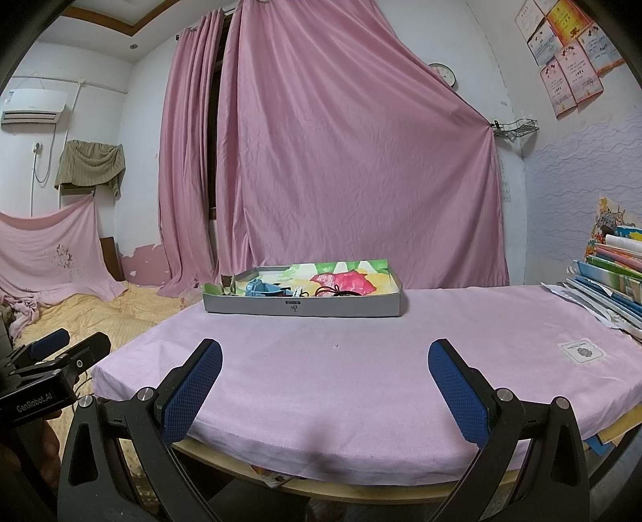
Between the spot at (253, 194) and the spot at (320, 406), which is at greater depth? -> The spot at (253, 194)
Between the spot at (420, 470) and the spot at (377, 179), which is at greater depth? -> The spot at (377, 179)
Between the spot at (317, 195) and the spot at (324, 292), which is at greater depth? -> The spot at (317, 195)
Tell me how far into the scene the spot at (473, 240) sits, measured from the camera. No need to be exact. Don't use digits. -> One hundred seven centimetres
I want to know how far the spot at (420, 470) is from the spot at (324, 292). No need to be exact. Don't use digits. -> Forty centimetres
